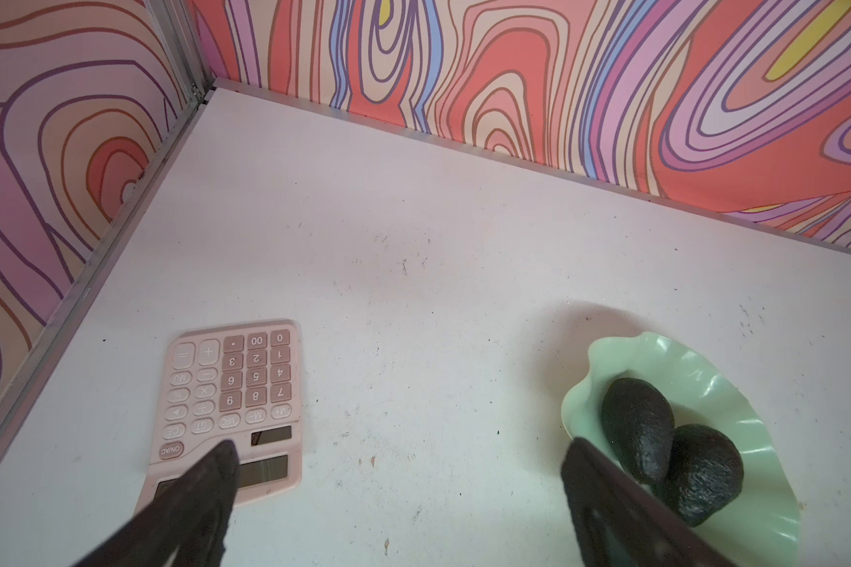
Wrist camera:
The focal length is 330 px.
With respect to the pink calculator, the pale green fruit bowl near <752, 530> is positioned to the right in the frame.
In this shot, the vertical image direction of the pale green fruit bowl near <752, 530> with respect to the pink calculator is down.
